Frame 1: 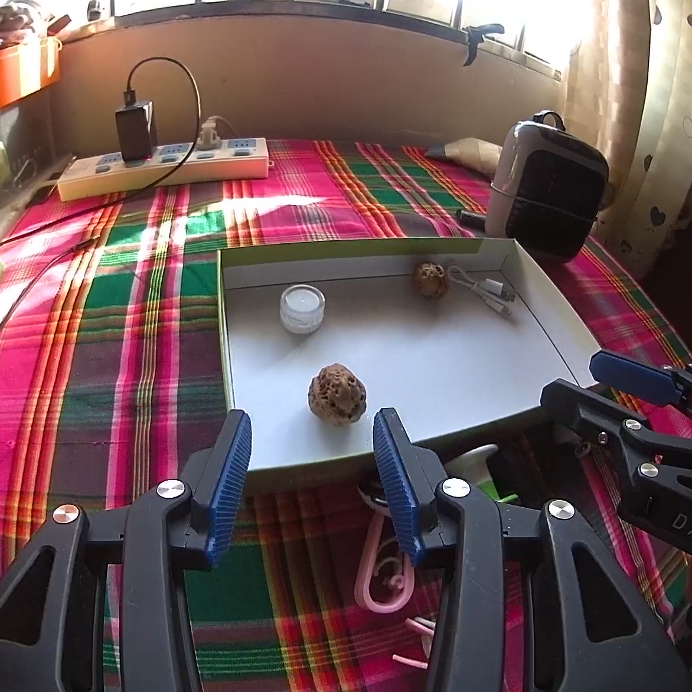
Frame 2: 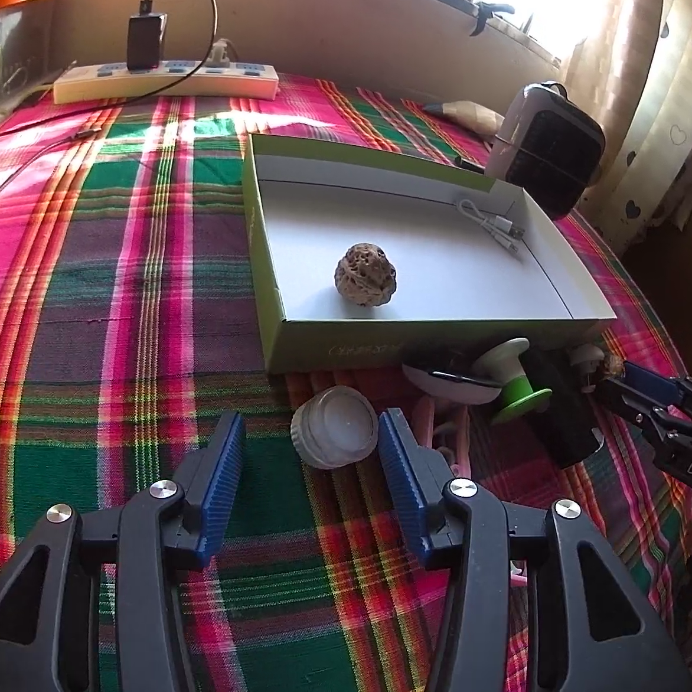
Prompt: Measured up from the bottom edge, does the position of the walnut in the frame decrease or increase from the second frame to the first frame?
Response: decrease

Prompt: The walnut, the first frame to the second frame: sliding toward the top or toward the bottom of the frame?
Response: toward the top

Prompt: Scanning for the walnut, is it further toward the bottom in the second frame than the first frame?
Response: no

